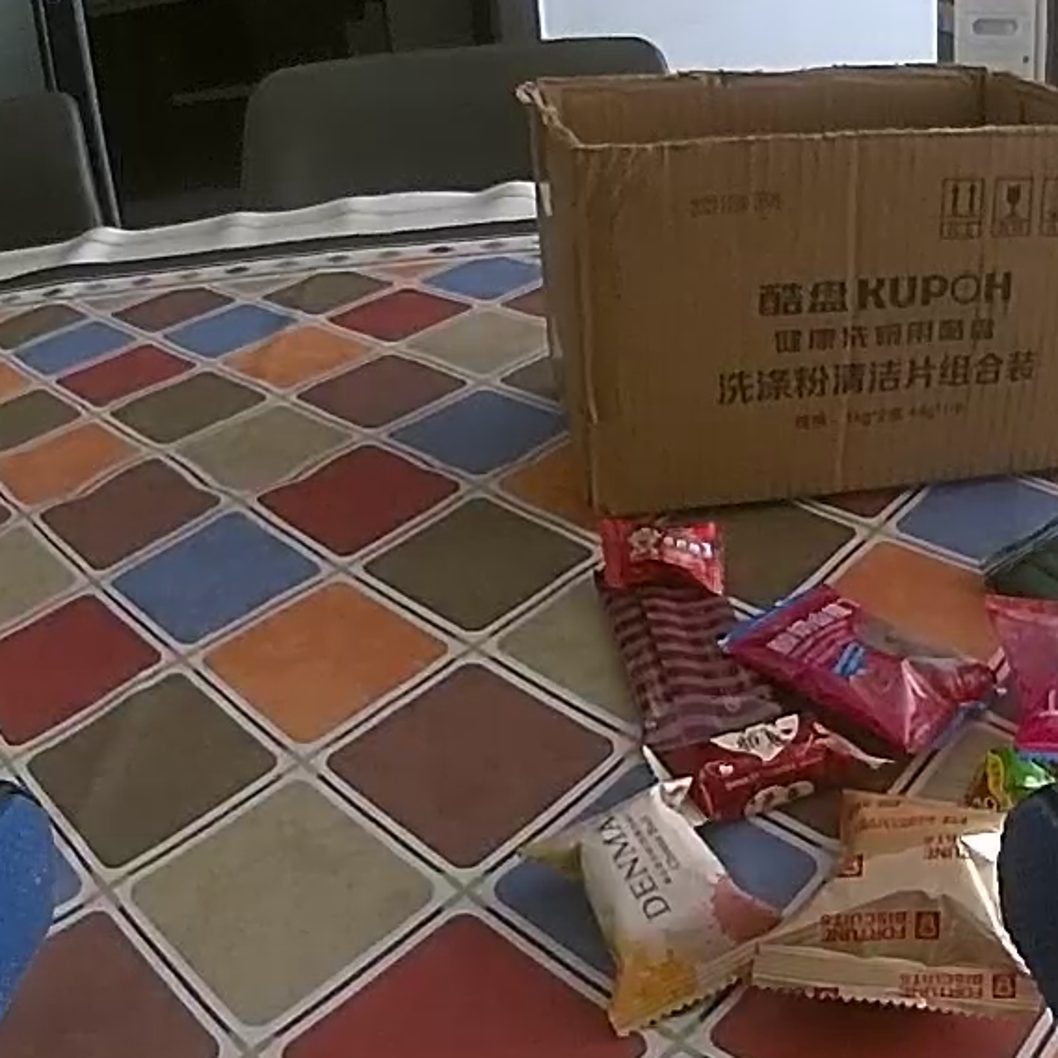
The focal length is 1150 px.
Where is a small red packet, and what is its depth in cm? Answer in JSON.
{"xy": [636, 547], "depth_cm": 39.3}
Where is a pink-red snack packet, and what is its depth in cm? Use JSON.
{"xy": [822, 648], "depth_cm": 34.4}
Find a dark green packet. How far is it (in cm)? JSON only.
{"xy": [1051, 564], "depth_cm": 37.7}
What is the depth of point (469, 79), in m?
0.914
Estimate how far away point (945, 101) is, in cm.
50.5
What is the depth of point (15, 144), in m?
0.981
